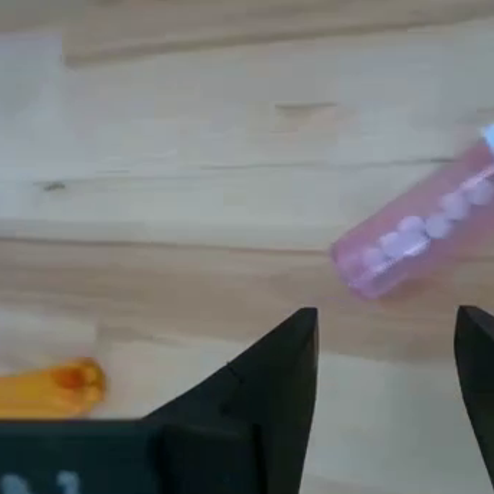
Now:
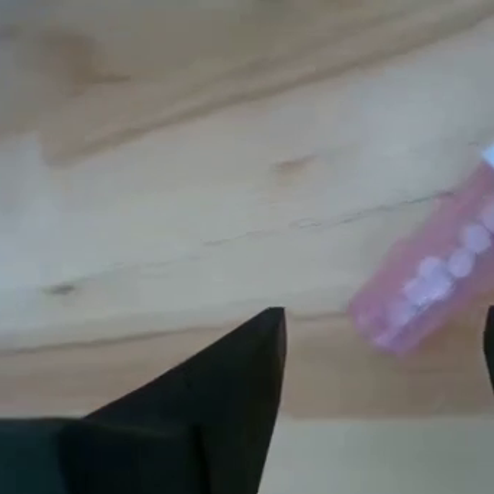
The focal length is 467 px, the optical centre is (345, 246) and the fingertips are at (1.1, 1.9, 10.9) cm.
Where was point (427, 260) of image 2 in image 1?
[409, 218]
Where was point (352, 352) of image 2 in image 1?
[329, 289]
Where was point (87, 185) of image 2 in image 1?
[98, 91]
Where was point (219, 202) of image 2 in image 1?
[223, 131]
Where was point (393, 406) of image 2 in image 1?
[362, 348]
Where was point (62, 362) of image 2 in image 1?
[41, 256]
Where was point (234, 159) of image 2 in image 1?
[245, 93]
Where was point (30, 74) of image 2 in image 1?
out of view
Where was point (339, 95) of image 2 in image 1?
[358, 53]
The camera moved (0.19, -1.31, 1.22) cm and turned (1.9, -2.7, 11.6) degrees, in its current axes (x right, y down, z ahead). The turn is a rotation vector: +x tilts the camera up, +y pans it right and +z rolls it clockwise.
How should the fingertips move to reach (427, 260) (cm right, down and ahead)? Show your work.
In image 1: (409, 218)
Lens distortion: small
Without the rotation = (409, 218) rotated by (-1.9, 2.7, -11.6) degrees = (426, 219)
Disparity in y = 219 - 260 = -41 px
Pixels from centre = 219 - 246 = -27 px
Depth = (focal length × move down - pixels from centre × move ahead) / disparity = (467 × (-1.31) - (-27) × 1.22) / (-41) = (-611.77 - (-32.94)) / (-41) = -578.83 / (-41) = 14.1 cm
Right of the camera = (x - centre x) × depth / focal length = (427 - 345) × 14.1 / 467 = 2.5 cm
Down from the camera = (y - centre y) × depth / focal length = (260 - 246) × 14.1 / 467 = 0.4 cm
From the fingertips = (right, down, depth) - fingertips = (2.5, 0.4, 14.1) - (1.1, 1.9, 10.9) = (1.4, -1.5, 3.2) cm
If I closed now, would that point be between the fingertips? no
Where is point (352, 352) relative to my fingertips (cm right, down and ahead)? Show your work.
In image 1: (329, 289)
Lens distortion: small
Without the rotation = (329, 289) rotated by (-1.9, 2.7, -11.6) degrees = (361, 305)
Disparity in y = 305 - 352 = -47 px
Pixels from centre = 305 - 246 = 59 px
Depth = (focal length × move down - pixels from centre × move ahead) / disparity = (467 × (-1.31) - 59 × 1.22) / (-47) = (-611.77 - 71.98) / (-47) = -683.75 / (-47) = 14.5 cm
Right of the camera = (x - centre x) × depth / focal length = (352 - 345) × 14.5 / 467 = 0.2 cm
Down from the camera = (y - centre y) × depth / focal length = (352 - 246) × 14.5 / 467 = 3.3 cm
From the fingertips = (right, down, depth) - fingertips = (0.2, 3.3, 14.5) - (1.1, 1.9, 10.9) = (-0.9, 1.4, 3.6) cm
If I closed now, would that point be between the fingertips? no
